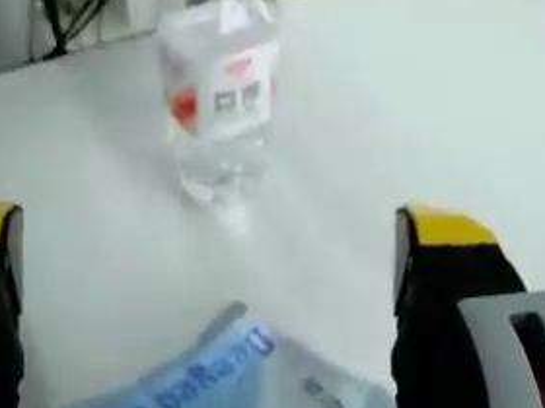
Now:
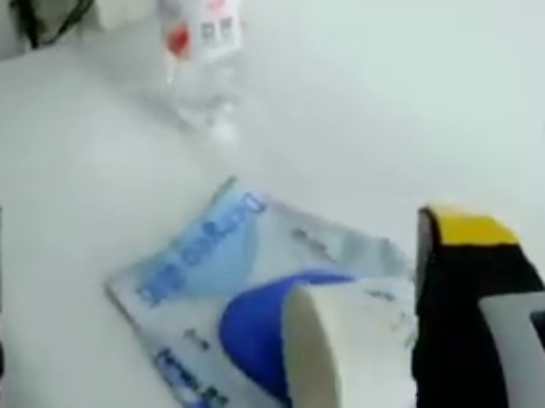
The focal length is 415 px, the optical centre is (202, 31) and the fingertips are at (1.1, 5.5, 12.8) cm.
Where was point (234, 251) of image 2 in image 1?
[226, 399]
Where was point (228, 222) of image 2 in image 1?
[223, 364]
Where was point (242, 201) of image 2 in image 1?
[245, 338]
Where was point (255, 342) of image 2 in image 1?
out of view
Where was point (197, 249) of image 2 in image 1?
[178, 394]
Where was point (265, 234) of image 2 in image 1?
[269, 381]
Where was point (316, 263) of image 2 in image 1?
out of view
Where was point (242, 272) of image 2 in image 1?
out of view
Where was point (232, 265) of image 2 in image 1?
out of view
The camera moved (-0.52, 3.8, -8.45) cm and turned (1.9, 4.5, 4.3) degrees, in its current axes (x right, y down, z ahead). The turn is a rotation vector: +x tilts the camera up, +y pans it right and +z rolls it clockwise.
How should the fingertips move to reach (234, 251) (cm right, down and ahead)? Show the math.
Same point in image 1: (226, 399)
Lens distortion: too large to triangulate
Depth: about 20.2 cm
Right of the camera: about 1.7 cm
Down from the camera: about 12.0 cm
From the fingertips = (right, down, depth) - fingertips = (1.7, 12.0, 20.2) - (1.1, 5.5, 12.8) = (0.6, 6.5, 7.4) cm
Between the fingers? no
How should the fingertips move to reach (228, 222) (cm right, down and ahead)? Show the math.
Same point in image 1: (223, 364)
Lens distortion: too large to triangulate
Depth: about 21.3 cm
Right of the camera: about 1.5 cm
Down from the camera: about 10.7 cm
From the fingertips = (right, down, depth) - fingertips = (1.5, 10.7, 21.3) - (1.1, 5.5, 12.8) = (0.4, 5.2, 8.5) cm
Between the fingers? no
